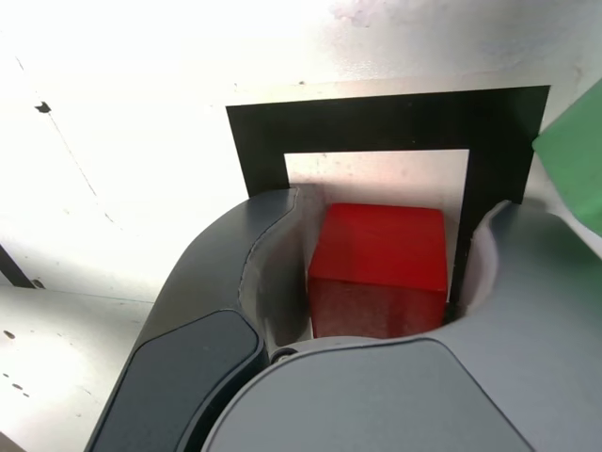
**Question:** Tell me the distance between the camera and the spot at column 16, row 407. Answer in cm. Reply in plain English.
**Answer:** About 41.8 centimeters.

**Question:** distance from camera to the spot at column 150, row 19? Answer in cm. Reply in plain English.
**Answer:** The depth is 11.5 centimeters.

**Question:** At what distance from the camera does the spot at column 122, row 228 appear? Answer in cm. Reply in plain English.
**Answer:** About 17.9 centimeters.

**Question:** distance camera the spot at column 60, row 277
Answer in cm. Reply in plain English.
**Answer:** Its depth is about 22.2 centimeters.

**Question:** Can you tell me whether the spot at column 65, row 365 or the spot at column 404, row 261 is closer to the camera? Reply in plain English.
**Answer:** Looks like the spot at column 404, row 261.

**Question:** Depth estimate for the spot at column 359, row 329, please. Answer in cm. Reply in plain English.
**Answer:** The spot at column 359, row 329 sits about 11.8 centimeters away.

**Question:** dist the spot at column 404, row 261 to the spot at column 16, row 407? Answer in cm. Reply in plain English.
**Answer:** About 50.9 centimeters apart.

